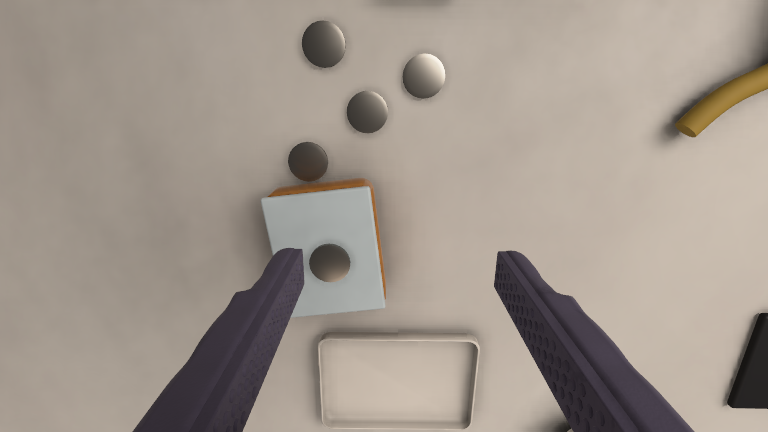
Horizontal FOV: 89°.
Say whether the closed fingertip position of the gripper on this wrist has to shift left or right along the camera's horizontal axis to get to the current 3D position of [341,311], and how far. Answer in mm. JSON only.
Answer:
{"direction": "left", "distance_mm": 39}

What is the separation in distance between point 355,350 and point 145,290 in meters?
0.19

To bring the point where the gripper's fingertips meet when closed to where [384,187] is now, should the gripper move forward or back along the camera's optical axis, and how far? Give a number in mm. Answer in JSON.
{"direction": "forward", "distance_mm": 139}

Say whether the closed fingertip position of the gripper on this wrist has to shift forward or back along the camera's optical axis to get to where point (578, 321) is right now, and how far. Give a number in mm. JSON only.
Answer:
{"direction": "back", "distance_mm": 54}

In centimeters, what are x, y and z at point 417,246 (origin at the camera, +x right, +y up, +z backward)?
(2.7, -2.5, -32.1)

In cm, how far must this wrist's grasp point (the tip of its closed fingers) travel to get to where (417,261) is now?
16.1

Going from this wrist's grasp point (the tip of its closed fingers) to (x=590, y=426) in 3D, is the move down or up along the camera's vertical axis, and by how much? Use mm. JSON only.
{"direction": "down", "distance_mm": 26}

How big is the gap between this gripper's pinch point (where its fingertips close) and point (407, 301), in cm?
17.9

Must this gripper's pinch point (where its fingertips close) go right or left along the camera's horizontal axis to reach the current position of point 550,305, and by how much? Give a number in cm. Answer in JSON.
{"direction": "right", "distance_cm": 4.5}

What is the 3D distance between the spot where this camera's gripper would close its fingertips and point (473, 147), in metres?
0.16

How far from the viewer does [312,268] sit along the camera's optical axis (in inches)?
11.33

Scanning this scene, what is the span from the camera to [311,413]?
0.38 meters

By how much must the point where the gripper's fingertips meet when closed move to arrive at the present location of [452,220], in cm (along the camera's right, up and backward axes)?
(4.8, 1.8, -14.7)

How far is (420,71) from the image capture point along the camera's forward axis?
0.901ft

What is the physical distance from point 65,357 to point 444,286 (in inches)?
13.78

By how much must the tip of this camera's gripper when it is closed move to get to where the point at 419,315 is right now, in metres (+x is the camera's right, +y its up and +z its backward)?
(0.024, -0.065, -0.175)

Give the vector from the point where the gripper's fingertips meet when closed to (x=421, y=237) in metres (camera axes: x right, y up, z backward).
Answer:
(0.024, 0.004, -0.152)

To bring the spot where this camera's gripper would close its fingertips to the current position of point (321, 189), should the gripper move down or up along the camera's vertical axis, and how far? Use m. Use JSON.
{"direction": "up", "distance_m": 0.041}

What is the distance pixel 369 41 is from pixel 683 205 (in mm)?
273

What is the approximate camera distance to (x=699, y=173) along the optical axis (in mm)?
300
